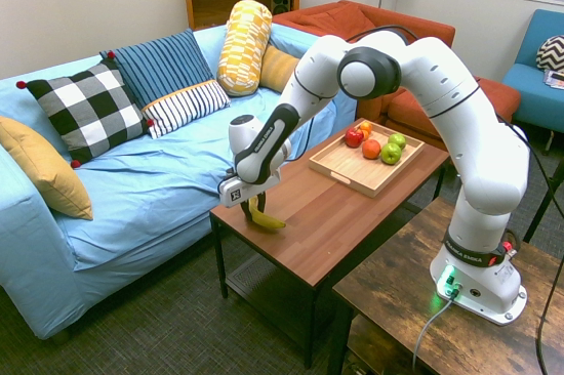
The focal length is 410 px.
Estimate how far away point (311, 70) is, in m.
0.879
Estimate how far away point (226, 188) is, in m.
1.148
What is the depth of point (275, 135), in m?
0.952
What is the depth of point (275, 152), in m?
0.972
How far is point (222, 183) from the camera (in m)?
1.148
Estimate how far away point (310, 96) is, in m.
0.911
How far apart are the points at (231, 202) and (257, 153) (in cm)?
25.0
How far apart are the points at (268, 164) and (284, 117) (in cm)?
13.4
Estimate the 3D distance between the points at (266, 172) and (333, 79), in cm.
28.7
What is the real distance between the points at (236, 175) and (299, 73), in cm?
38.7
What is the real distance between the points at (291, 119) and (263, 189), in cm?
36.9
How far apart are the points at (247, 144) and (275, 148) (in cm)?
15.9
